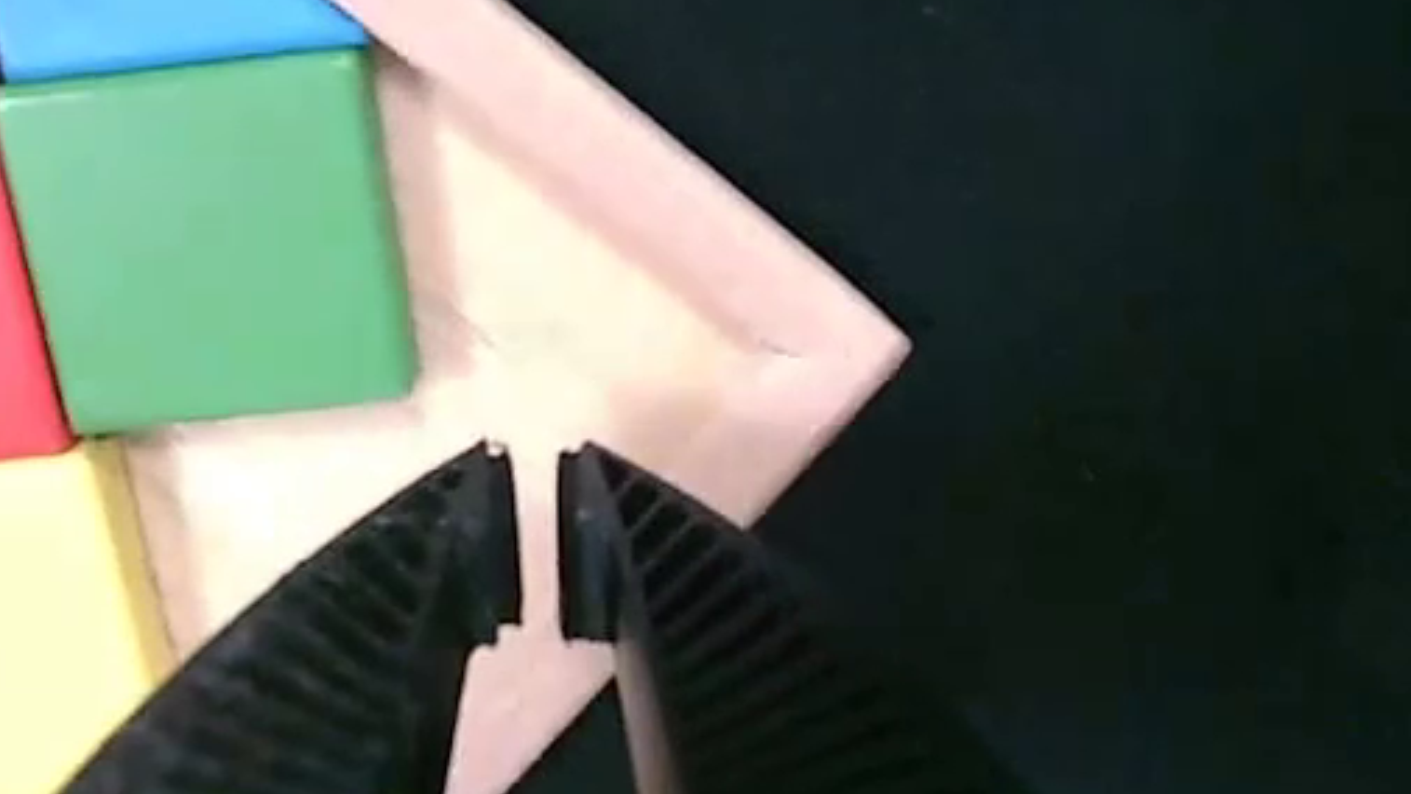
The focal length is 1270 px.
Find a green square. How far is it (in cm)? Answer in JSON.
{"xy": [205, 222], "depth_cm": 12.9}
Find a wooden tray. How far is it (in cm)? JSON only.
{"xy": [610, 300], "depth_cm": 13.9}
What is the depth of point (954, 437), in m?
0.146
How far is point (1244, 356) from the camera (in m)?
0.144
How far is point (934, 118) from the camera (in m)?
0.135
